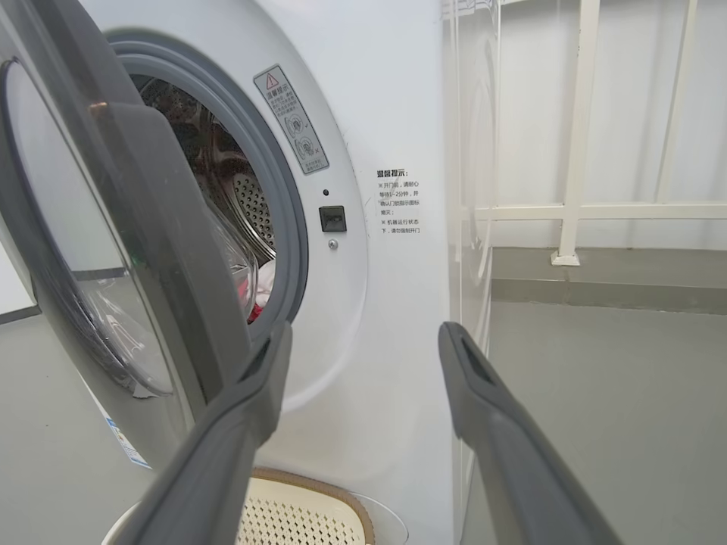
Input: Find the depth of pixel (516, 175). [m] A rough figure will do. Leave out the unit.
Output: 1.03
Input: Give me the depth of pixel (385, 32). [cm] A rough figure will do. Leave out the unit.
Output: 22
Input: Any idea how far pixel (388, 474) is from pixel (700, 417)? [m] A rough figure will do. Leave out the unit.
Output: 0.59
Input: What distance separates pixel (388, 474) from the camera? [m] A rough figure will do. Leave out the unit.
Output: 0.38
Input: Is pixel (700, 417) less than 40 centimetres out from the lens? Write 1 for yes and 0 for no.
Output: 0
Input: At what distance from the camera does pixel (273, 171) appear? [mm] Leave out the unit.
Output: 302
